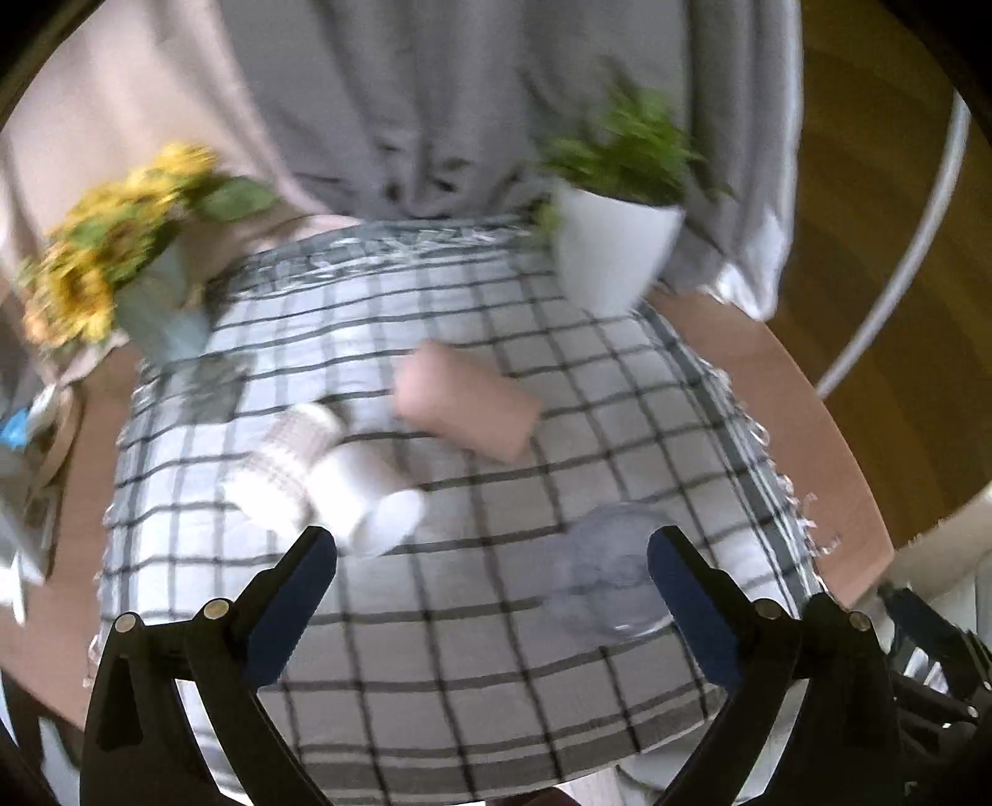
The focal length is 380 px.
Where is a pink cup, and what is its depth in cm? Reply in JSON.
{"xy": [465, 407], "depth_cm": 27.8}
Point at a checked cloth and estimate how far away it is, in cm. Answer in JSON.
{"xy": [433, 650], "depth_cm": 22.8}
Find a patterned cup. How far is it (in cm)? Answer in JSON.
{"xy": [287, 462], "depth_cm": 24.4}
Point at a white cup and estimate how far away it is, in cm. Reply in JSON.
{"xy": [366, 496], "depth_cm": 22.6}
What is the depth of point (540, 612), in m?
0.25
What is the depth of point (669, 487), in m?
0.30
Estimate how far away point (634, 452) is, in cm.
32.2
